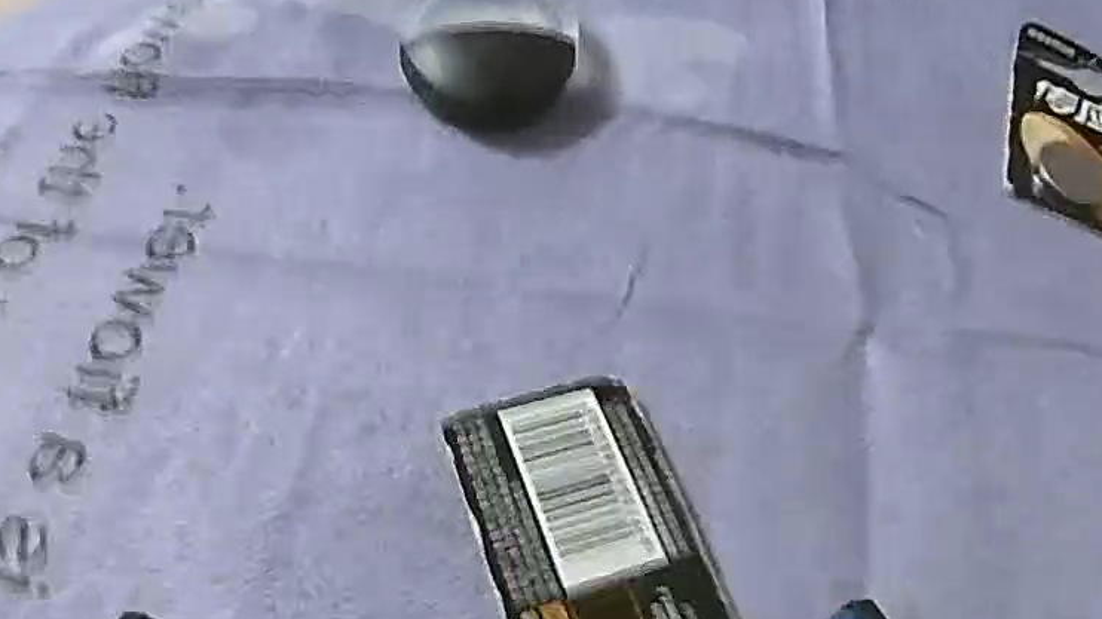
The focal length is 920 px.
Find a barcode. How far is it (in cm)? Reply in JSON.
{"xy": [581, 490], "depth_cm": 13.6}
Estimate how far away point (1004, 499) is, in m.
0.135
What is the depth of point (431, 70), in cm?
18.1
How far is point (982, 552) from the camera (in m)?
0.130
